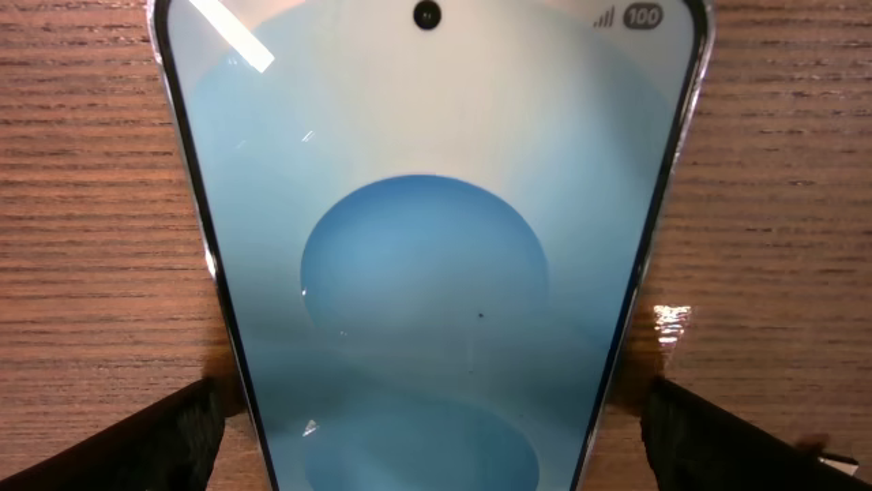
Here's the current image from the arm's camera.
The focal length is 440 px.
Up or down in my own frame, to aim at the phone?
up
